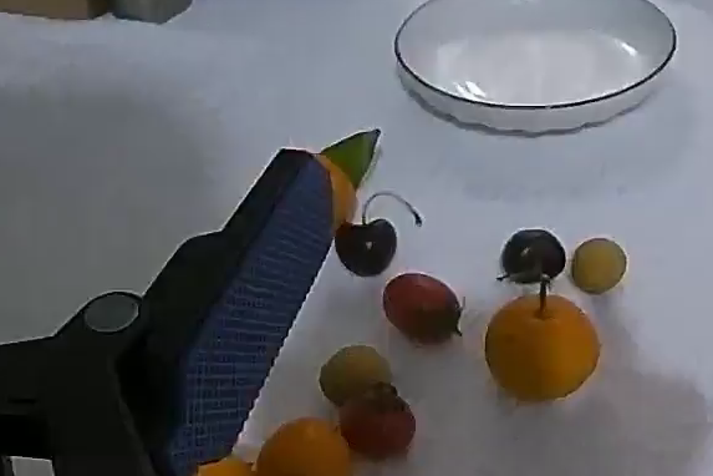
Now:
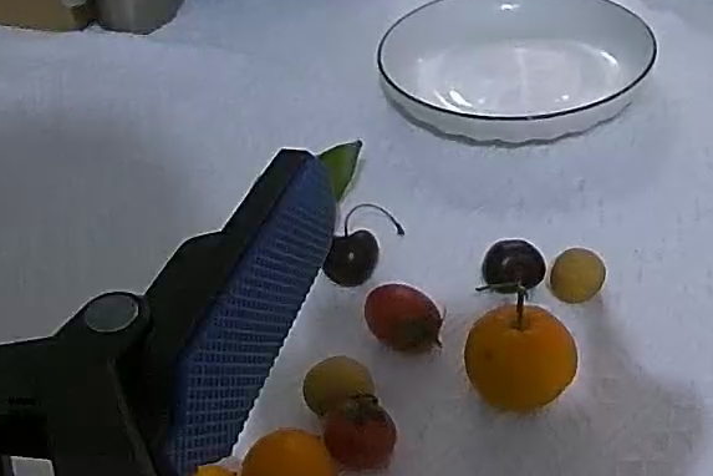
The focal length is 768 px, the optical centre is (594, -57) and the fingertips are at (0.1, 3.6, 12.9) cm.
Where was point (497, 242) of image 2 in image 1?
[516, 231]
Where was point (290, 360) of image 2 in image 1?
[296, 356]
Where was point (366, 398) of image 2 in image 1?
[385, 387]
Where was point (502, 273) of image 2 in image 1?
[521, 263]
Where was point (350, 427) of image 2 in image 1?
[370, 416]
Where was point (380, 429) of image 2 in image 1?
[399, 418]
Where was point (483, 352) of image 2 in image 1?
[504, 340]
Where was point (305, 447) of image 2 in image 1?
[323, 437]
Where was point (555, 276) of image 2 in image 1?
[576, 265]
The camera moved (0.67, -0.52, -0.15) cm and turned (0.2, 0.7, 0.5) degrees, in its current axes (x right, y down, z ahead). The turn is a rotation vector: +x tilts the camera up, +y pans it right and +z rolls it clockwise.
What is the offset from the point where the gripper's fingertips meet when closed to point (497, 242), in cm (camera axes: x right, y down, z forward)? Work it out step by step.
Match in image 1: (516, 231)
Lens distortion: too large to triangulate
Depth by eye ≈ 32.5 cm
Right of the camera ≈ -4.4 cm
Down from the camera ≈ 13.4 cm
Offset = (right, down, depth) - fingertips = (-4.4, 13.4, 32.5) - (0.1, 3.6, 12.9) = (-4.5, 9.8, 19.6) cm
Between the fingers? no
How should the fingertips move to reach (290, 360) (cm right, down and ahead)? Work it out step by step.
Match in image 1: (296, 356)
Lens distortion: too large to triangulate
Depth by eye ≈ 27.0 cm
Right of the camera ≈ -12.8 cm
Down from the camera ≈ 17.5 cm
Offset = (right, down, depth) - fingertips = (-12.8, 17.5, 27.0) - (0.1, 3.6, 12.9) = (-12.9, 13.9, 14.1) cm
Between the fingers? no
